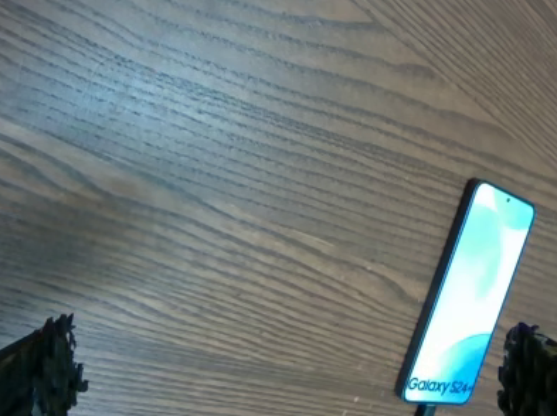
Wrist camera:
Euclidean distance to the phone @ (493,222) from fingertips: 0.260 m
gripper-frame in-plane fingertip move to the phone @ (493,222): right by 0.137 m, down by 0.086 m
